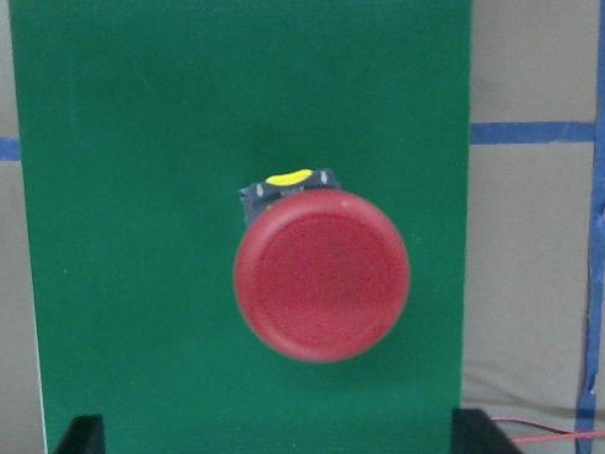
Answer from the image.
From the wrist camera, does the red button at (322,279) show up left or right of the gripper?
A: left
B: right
B
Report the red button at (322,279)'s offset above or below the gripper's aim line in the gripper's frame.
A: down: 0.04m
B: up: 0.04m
B
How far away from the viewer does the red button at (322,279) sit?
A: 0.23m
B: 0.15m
B
